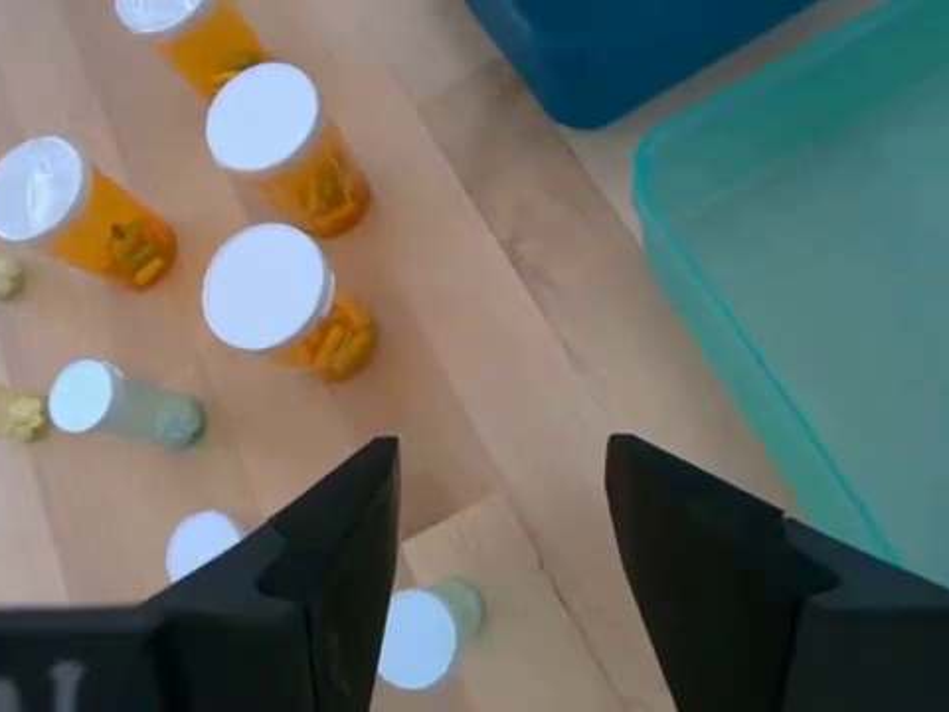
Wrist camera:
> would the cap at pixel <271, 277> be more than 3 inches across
No.
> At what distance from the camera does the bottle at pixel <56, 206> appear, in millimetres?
234 millimetres.
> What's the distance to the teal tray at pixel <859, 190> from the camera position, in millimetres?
234 millimetres.
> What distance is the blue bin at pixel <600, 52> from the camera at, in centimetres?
22 centimetres.
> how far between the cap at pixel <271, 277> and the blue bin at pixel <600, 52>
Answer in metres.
0.13 metres.
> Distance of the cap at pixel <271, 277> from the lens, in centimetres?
20 centimetres.
